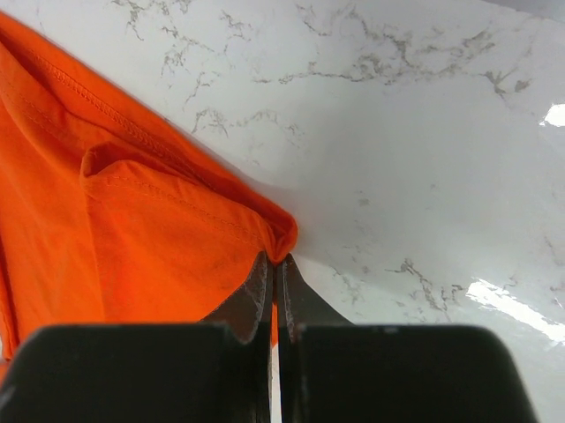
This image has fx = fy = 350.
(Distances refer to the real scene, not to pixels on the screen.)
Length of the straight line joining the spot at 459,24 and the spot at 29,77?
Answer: The direct distance between the spot at 459,24 and the spot at 29,77 works out to 21.8 cm.
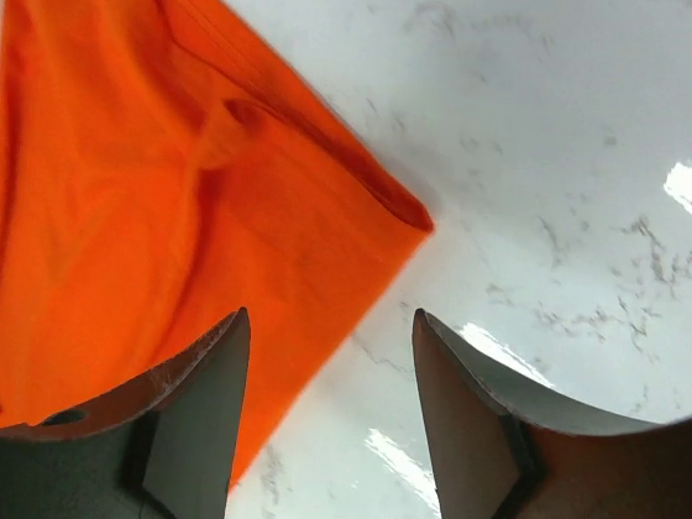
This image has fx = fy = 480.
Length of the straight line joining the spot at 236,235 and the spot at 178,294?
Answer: The direct distance between the spot at 236,235 and the spot at 178,294 works out to 5.5 cm.
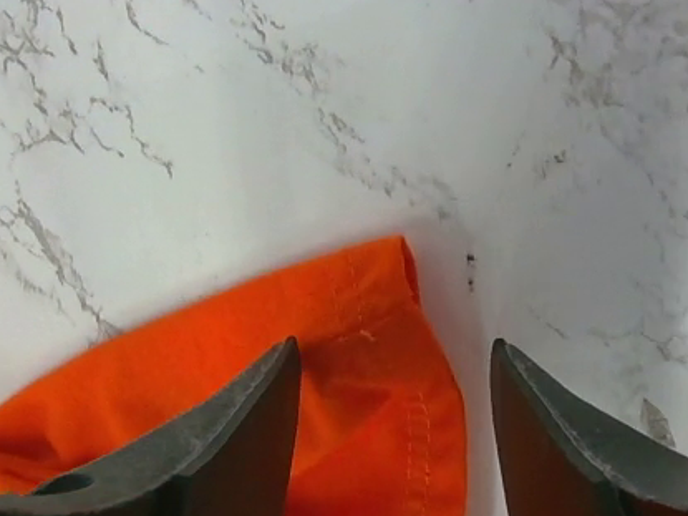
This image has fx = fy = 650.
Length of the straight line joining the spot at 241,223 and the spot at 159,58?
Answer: The direct distance between the spot at 241,223 and the spot at 159,58 works out to 4.7 cm.
